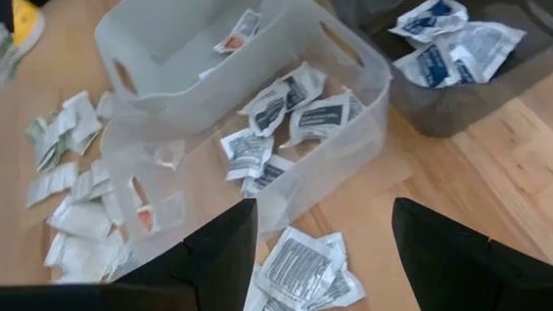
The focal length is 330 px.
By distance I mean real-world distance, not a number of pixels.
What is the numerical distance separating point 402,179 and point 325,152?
0.079m

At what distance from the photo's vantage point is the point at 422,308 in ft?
0.278

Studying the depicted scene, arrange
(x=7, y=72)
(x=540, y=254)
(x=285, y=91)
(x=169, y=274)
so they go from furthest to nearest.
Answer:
(x=7, y=72)
(x=285, y=91)
(x=540, y=254)
(x=169, y=274)

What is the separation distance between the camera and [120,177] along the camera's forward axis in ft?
0.863

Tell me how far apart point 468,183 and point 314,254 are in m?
0.120

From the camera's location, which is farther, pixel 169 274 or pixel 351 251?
pixel 351 251

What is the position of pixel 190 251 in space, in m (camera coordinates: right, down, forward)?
(-0.018, 0.020, 0.071)

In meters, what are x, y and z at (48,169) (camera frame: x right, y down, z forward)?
(-0.267, 0.016, 0.408)

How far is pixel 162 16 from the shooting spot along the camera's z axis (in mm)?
362

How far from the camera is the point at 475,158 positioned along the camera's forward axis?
22.8 cm

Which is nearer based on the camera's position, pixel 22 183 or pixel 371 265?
pixel 371 265

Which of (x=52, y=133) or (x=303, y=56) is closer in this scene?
(x=303, y=56)

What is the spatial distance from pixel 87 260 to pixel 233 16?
11.62 inches

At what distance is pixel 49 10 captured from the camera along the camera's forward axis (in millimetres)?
590

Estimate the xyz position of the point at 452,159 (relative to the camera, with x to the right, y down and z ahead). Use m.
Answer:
(0.128, 0.003, 0.234)

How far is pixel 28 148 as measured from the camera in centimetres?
44.6

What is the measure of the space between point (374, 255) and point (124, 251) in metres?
0.228

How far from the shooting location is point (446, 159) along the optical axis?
0.774 feet

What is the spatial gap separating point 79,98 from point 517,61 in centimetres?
47.2

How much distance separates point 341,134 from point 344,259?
3.71 inches

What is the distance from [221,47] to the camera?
370mm

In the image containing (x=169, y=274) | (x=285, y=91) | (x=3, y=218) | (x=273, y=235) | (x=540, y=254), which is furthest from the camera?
(x=3, y=218)

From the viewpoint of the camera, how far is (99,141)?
0.392 m
